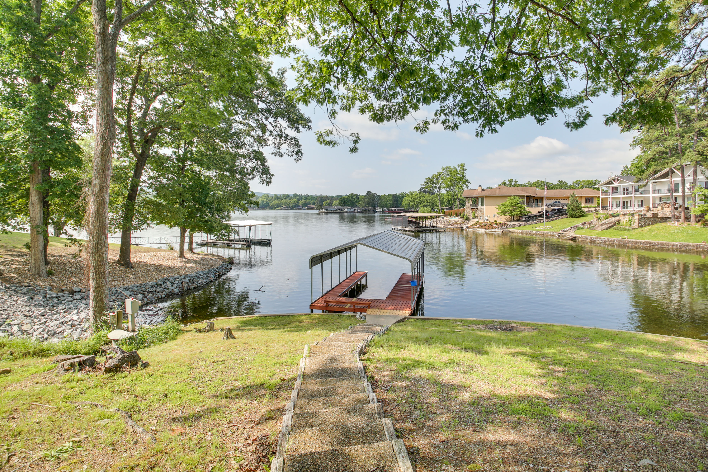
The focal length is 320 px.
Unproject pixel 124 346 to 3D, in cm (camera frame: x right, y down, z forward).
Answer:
(-538, 260, 743)

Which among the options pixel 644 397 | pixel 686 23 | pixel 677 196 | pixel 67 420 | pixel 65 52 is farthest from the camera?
pixel 677 196

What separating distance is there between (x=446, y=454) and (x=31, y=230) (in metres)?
17.2

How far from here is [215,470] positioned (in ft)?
9.68

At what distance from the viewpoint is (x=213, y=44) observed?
9.00 m

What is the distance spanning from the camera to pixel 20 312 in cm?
1051

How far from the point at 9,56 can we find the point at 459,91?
1492cm

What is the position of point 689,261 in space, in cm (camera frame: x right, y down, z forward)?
(2627, 197, 2480)

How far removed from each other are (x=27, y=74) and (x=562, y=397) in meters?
17.7

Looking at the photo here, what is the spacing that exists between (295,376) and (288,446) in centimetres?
242

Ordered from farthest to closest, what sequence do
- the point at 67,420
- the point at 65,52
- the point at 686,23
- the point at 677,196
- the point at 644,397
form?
1. the point at 677,196
2. the point at 65,52
3. the point at 686,23
4. the point at 644,397
5. the point at 67,420

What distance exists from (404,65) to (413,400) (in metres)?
6.57

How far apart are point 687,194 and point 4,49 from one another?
62988mm

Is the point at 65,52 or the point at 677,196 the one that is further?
the point at 677,196

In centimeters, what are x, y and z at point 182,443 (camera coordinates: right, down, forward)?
(-180, 217, 332)

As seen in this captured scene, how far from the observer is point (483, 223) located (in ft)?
200

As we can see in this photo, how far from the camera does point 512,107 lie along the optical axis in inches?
267

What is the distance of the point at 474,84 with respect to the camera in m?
6.69

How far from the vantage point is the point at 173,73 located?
12109 mm

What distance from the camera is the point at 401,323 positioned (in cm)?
1106

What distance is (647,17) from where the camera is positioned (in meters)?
4.54

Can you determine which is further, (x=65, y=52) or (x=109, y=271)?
(x=109, y=271)

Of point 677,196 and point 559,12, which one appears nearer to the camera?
point 559,12
